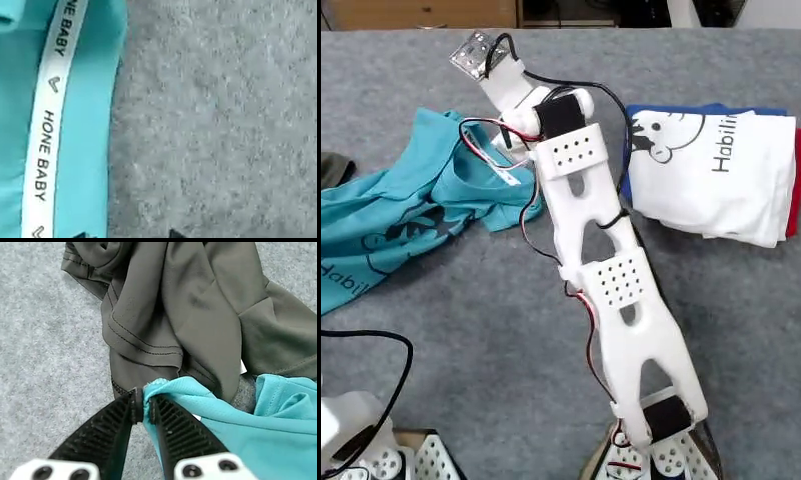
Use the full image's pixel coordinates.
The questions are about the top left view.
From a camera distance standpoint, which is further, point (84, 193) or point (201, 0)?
point (201, 0)

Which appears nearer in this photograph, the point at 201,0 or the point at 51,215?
the point at 51,215

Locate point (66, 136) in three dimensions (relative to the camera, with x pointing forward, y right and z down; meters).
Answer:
(0.194, -0.032, 0.006)

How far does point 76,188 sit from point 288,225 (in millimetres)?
85

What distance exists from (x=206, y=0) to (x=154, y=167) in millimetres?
66

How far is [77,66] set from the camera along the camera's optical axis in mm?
199

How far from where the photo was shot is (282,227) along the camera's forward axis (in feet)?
0.706

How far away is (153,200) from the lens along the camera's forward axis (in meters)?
0.206

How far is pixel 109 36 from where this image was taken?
200 mm

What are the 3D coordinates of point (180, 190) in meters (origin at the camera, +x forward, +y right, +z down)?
(0.208, 0.008, 0.027)

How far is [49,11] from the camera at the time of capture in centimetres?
19.8

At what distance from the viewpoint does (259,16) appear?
0.723ft

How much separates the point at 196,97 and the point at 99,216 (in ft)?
0.192

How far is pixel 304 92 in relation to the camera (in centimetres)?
22.2

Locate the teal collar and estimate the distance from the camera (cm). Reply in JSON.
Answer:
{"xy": [50, 124], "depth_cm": 19.4}

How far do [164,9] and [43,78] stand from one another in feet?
0.174

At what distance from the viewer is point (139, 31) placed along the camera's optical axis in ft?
0.690
